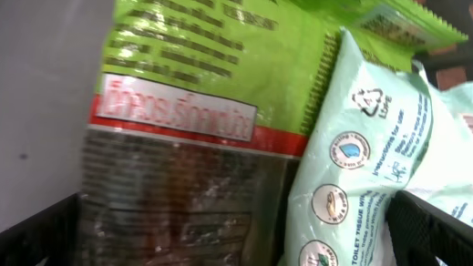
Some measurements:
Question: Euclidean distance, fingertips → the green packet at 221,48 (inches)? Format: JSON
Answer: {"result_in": 2.0}

